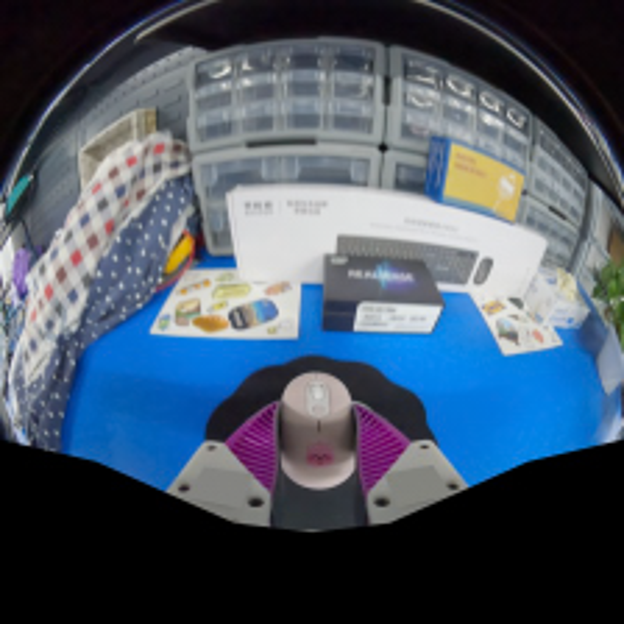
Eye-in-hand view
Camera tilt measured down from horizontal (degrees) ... 43°
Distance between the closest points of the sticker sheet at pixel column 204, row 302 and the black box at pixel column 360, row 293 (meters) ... 0.03 m
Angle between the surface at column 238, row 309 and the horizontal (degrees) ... 2°
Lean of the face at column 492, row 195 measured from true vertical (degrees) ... 1°
